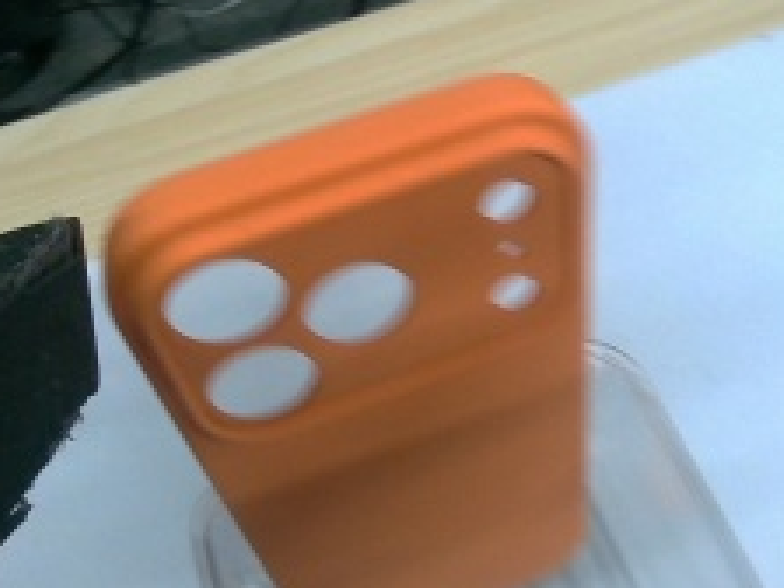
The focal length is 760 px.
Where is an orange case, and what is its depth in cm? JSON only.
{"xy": [414, 330], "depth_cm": 12.8}
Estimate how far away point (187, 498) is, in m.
0.233
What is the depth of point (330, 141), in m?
0.110
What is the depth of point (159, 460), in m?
0.241
